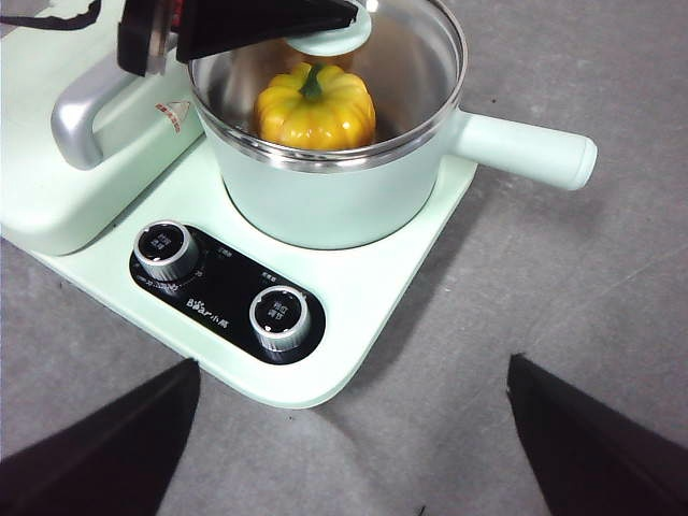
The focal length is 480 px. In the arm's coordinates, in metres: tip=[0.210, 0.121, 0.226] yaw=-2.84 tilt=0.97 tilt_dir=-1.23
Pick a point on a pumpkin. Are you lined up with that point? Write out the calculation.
Pumpkin: pixel (314, 105)
Where the gripper would land if it went straight down: (366, 497)
Gap right in the image ~ -0.031 m
Gap up in the image ~ 0.209 m
Image right, in the arm's axes = (cos(yaw), sin(yaw)) = (cos(-2.84), sin(-2.84)) = (-0.955, -0.297)
Image up, in the arm's axes = (-sin(yaw), cos(yaw)) = (0.297, -0.955)
Move = gap right * image right + gap up * image up = -0.031 * (-0.955, -0.297) + 0.209 * (0.297, -0.955) = (0.092, -0.190) m
Goal = tip + move = (0.210, 0.121) + (0.092, -0.190) = (0.302, -0.069) m
Length of the move = sqrt(0.092**2 + (-0.190)**2) = 0.211 m
Lined up (within 0.02 m)? 0.211 >= 0.02, so no
